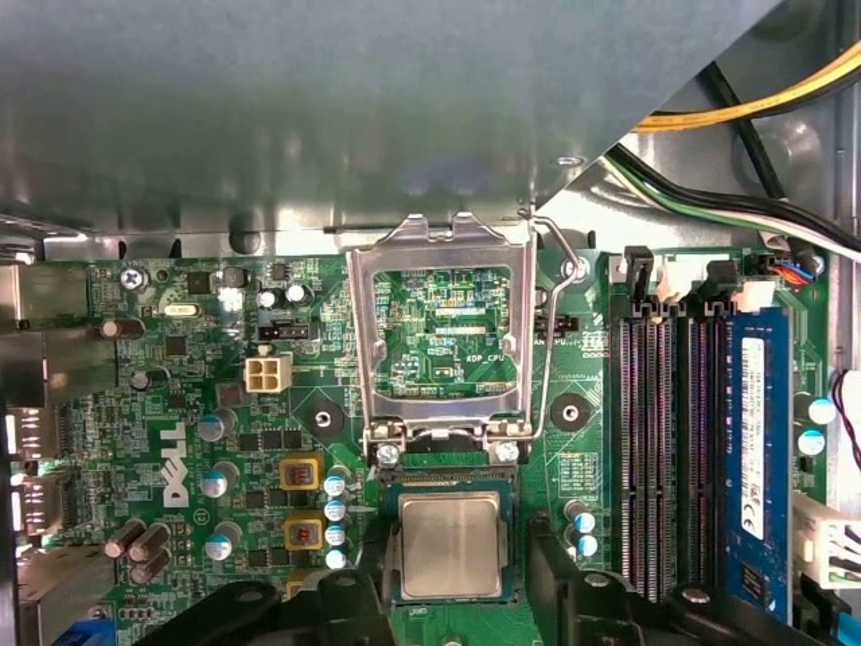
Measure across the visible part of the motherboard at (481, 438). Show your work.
Real span ≈ 21.5 cm
Edge pixels: (16, 438), (795, 438)
Apparent span = 795 − 16 = 779 px
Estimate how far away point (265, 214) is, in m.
0.136
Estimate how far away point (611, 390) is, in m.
0.163
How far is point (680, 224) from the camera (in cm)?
16.9
